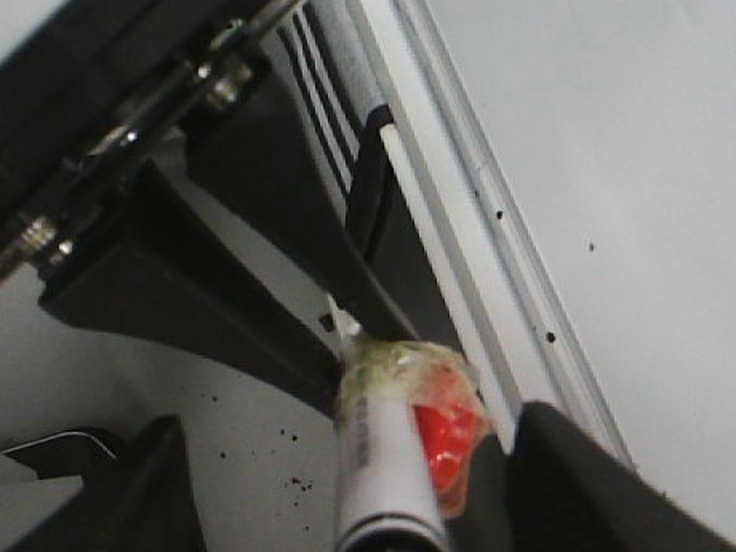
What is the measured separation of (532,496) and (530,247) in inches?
6.65

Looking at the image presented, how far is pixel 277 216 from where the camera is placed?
15.2 cm

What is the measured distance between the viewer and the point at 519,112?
0.246m

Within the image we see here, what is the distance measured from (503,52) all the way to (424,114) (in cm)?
10.5

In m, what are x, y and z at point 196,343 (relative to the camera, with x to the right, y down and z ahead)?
(-0.035, 0.014, 0.159)

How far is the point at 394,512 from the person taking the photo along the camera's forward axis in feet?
0.348

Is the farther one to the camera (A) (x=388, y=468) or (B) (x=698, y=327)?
(B) (x=698, y=327)

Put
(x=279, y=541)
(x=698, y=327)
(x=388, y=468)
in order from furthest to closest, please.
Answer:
(x=279, y=541)
(x=698, y=327)
(x=388, y=468)

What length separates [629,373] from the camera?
22.3 cm

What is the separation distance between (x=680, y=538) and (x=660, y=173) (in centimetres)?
12.4

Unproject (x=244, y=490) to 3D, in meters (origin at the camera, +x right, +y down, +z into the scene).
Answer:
(-0.168, 0.290, 1.071)

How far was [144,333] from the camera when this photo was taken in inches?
6.12

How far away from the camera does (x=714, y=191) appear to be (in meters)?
0.170

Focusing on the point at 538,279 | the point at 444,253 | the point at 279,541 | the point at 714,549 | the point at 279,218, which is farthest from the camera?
the point at 279,541

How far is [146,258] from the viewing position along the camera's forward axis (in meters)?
0.143

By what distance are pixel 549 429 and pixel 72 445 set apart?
0.921 m

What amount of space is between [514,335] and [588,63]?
0.130 meters

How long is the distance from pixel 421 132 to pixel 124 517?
0.920 feet

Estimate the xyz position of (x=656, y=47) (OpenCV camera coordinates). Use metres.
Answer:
(0.064, -0.051, 0.174)

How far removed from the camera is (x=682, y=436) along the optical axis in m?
0.206

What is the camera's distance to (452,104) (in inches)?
11.68

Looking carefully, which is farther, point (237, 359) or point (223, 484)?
point (223, 484)

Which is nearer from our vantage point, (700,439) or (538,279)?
(700,439)
